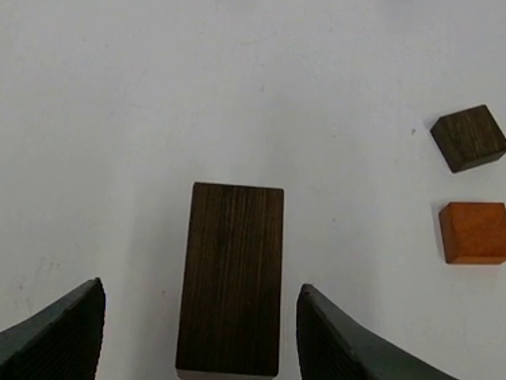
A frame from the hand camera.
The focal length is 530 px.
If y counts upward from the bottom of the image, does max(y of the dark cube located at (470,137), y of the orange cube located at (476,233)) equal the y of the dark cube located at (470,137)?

Yes

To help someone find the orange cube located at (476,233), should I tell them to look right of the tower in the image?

Yes

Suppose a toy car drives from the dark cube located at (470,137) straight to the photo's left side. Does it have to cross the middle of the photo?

Yes

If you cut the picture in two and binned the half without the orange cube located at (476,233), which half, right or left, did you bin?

Left

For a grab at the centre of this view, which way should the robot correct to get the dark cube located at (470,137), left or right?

Right

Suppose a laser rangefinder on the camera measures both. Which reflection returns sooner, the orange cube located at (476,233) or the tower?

The tower

